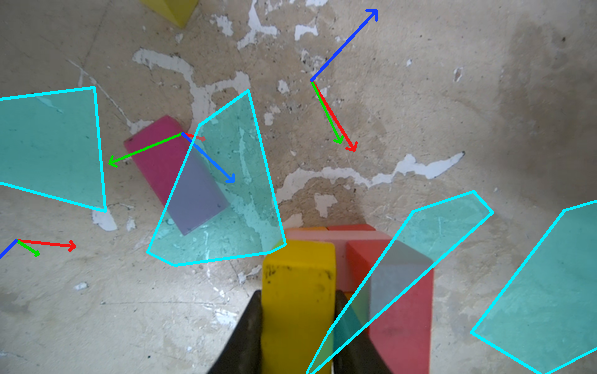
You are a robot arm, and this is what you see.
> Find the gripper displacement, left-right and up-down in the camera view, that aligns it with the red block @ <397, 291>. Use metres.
0.043 metres right, 0.011 metres up
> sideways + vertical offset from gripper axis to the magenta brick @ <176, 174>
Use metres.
0.068 metres left, 0.039 metres up
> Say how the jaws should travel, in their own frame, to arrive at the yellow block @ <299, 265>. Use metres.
0.001 metres right, 0.029 metres up, 0.005 metres back
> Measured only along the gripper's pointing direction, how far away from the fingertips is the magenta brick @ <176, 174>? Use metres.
0.050 metres
